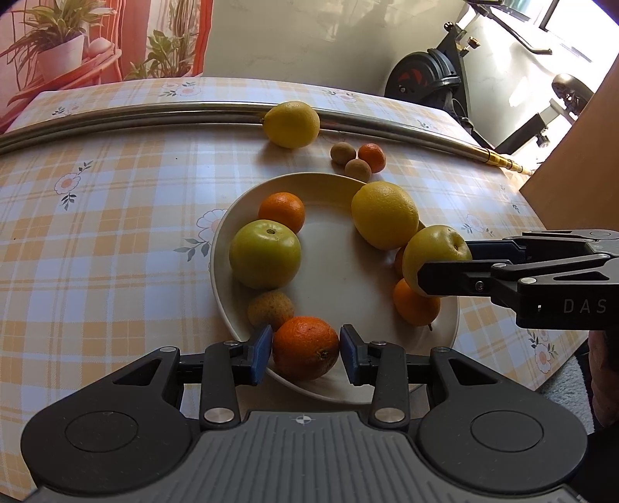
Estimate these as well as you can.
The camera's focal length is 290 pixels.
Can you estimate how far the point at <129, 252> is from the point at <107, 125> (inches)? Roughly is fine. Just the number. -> 7
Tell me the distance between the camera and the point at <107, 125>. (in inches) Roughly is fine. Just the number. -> 10
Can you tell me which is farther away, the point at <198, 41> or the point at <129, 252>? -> point at <198, 41>
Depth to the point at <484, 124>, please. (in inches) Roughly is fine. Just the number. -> 41
